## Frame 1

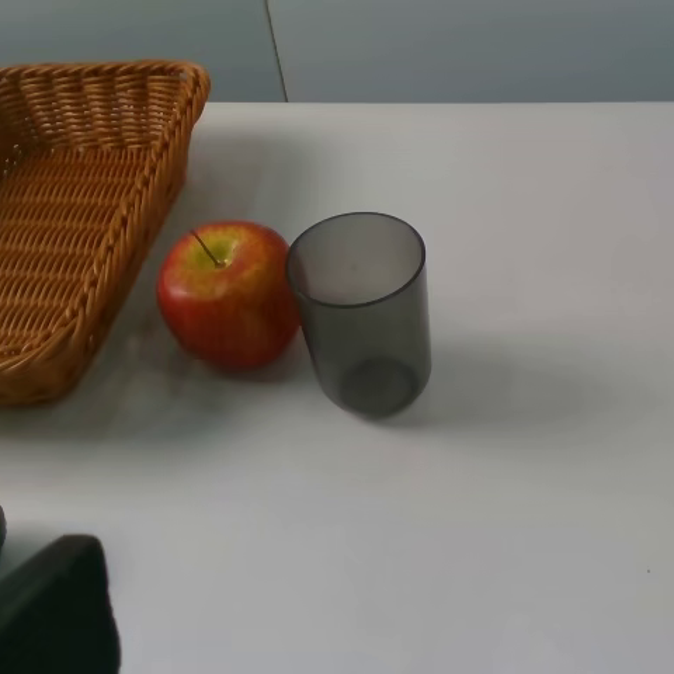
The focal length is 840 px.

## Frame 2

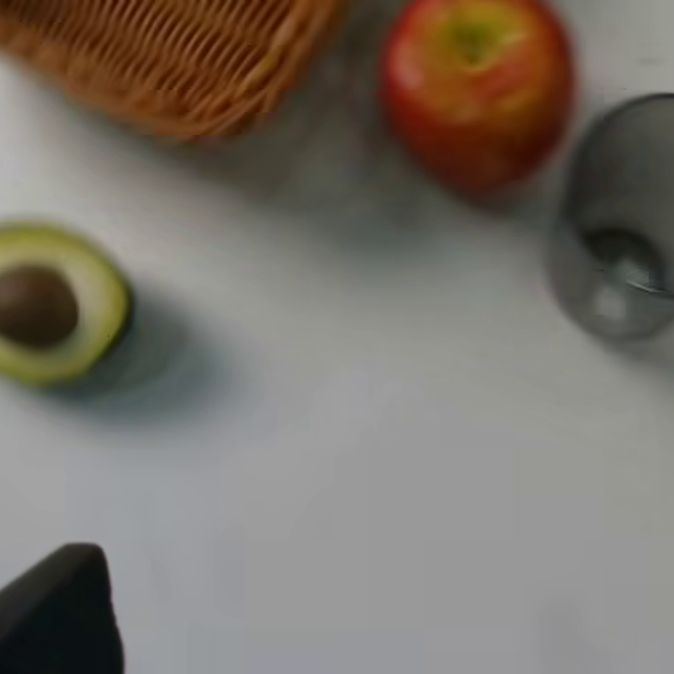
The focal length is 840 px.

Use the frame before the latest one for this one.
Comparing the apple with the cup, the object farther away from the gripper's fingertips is the apple.
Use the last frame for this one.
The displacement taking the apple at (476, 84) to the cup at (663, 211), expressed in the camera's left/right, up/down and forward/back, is 7.9cm right, 4.1cm down and 3.5cm forward.
